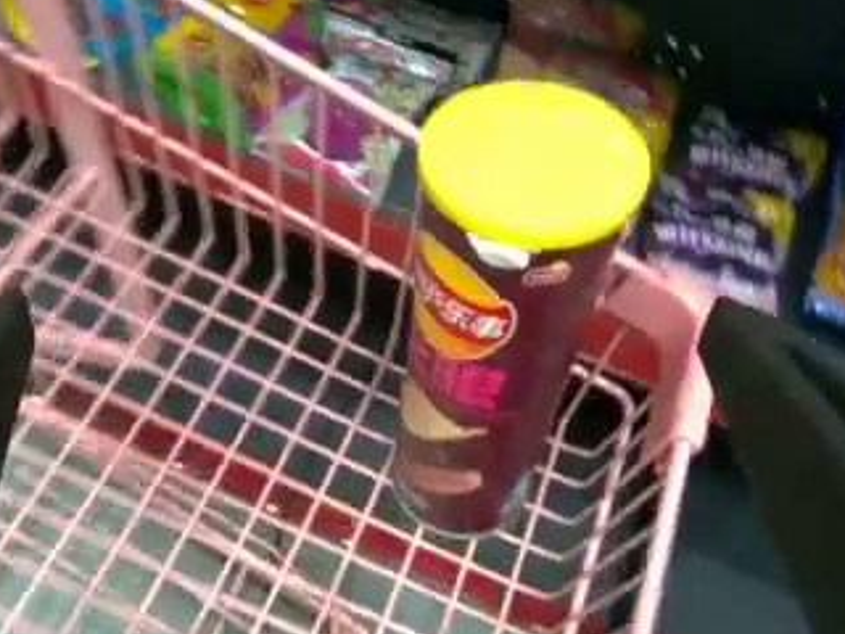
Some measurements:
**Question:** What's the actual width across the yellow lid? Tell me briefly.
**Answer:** Roughly 6.7 cm.

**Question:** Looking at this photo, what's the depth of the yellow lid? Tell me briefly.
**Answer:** Somewhere near 26.2 cm.

